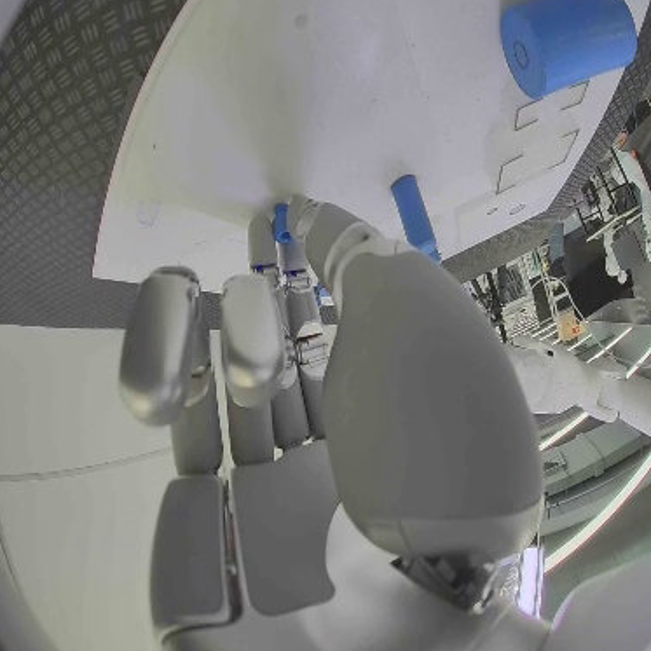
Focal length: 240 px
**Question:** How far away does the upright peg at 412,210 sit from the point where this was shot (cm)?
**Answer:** The upright peg at 412,210 sits about 12.3cm away.

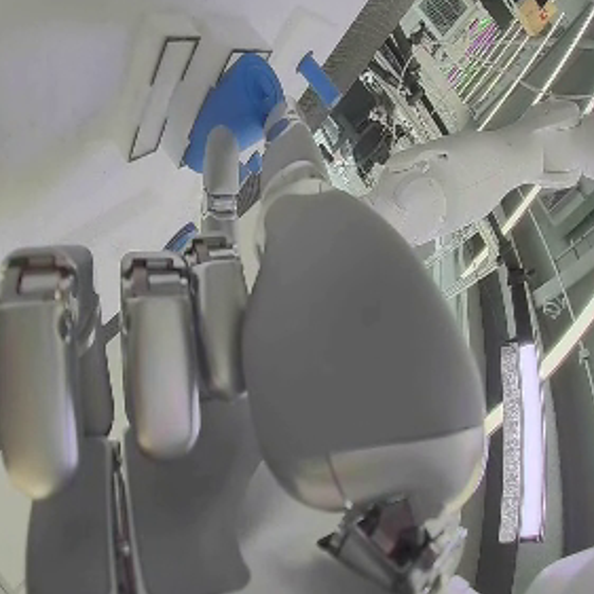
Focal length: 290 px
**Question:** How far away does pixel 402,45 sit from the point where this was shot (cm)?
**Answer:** Pixel 402,45 sits about 58.8cm away.

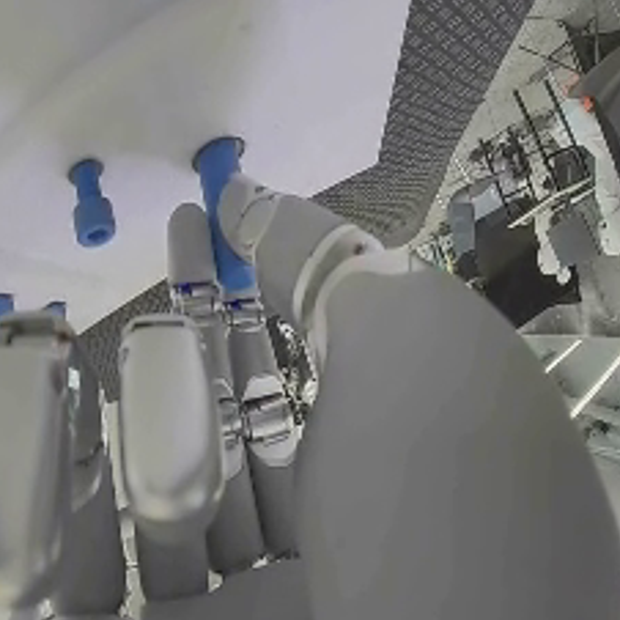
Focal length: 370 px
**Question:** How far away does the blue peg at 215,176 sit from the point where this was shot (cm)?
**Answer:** The blue peg at 215,176 sits about 12.2cm away.

